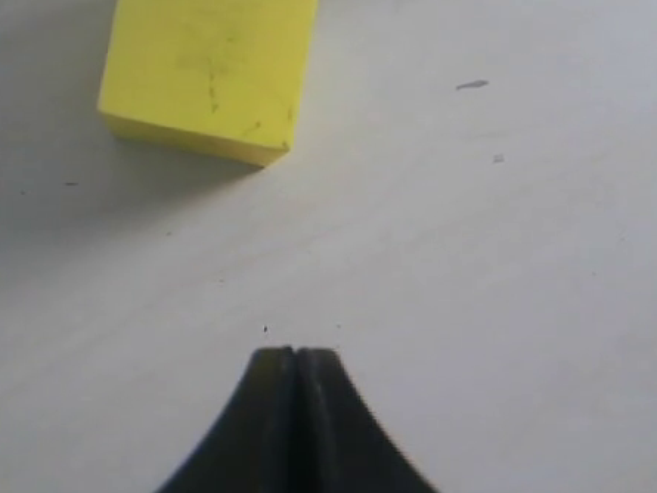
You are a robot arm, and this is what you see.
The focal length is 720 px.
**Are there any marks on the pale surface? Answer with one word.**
Yes

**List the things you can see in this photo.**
A yellow block, a pale surface with small dark marks, and the dark tips of a gripper.

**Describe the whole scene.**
A yellow block with a few smudges sits on a pale, scuffed surface near the upper left. Dark gripper fingers reach in from the bottom, close together and slightly blurred. The rest of the surface is empty apart from small dark marks and a soft shadow beside the block.

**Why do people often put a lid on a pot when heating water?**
A lid keeps heat in, so the water boils sooner.

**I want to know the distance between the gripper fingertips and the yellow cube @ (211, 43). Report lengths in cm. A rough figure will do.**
That's about 14 cm.

